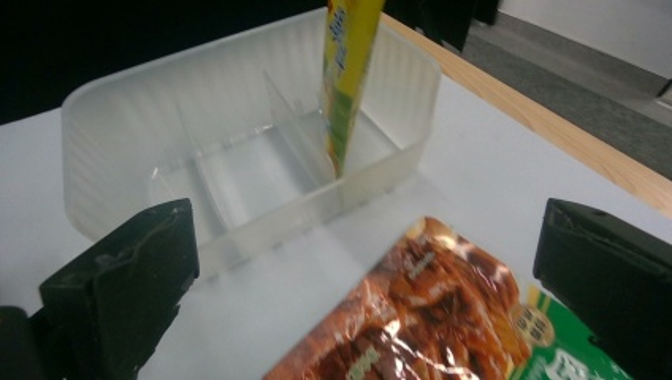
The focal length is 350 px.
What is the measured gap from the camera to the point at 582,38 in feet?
4.627

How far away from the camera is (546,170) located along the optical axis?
28.3 centimetres

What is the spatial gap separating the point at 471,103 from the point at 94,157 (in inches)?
12.77

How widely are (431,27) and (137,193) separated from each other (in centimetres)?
138.8

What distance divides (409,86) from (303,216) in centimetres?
13.1

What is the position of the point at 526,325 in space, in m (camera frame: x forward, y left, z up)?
(0.199, -0.112, -0.079)

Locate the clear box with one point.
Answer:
(238,159)

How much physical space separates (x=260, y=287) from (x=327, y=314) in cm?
5.0

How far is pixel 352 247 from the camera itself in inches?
9.87

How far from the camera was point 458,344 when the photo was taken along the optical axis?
19.4 centimetres

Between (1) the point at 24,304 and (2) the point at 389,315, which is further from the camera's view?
(1) the point at 24,304

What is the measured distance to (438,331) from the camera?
0.199m

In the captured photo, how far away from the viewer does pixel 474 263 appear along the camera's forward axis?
8.93 inches

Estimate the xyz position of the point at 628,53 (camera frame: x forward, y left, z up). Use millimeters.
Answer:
(1302, -1114, 520)

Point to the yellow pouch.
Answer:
(349, 72)

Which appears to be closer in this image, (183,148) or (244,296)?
(244,296)

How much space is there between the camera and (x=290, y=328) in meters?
0.219

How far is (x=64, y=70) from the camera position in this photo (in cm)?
101.7

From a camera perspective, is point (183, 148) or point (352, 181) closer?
point (352, 181)

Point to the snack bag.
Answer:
(428, 315)
